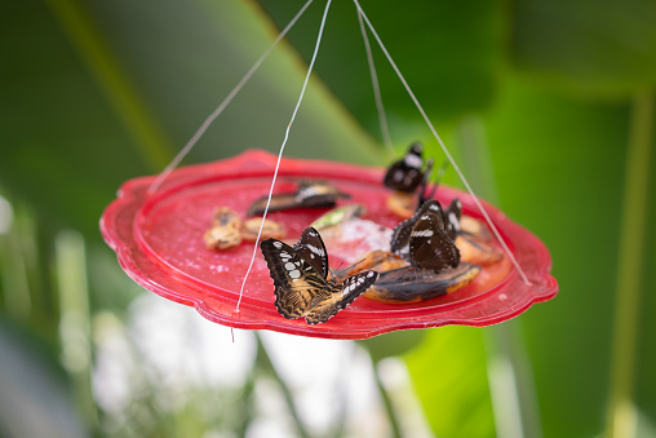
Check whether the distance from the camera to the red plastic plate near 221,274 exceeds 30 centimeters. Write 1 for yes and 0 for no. 1
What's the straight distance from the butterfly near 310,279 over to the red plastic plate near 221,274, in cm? 8.8 centimeters
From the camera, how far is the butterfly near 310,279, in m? 0.648 meters
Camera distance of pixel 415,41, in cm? 106.1 centimeters
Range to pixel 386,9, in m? 1.033 meters
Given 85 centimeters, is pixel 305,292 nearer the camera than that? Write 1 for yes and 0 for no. 1
